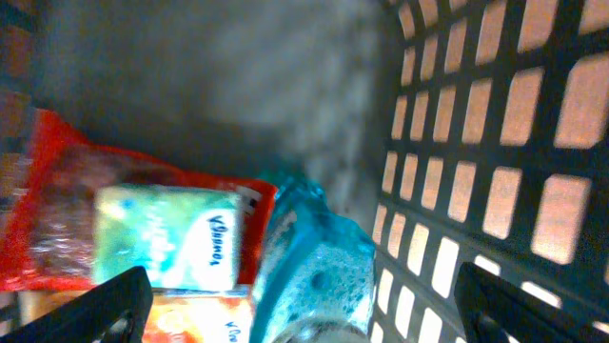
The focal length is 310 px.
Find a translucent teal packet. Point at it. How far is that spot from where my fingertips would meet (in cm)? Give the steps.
Where the fingertips would meet: at (302, 281), depth ~ 9.5 cm
Translucent teal packet: at (167, 228), depth ~ 16.0 cm
Forward = object depth - fingertip depth = 16.0 - 9.5 = 6.5 cm
Right of the fingertips ~ -7.0 cm
Down from the fingertips ~ -0.5 cm
Distance = sqrt(forward**2 + right**2 + down**2) = sqrt(6.5**2 + (-7.0)**2 + (-0.5)**2) = 9.6 cm
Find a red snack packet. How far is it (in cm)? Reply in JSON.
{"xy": [58, 139], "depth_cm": 18.0}
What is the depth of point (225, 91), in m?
0.210
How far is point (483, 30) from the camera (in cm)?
13.3
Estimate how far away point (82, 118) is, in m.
0.201
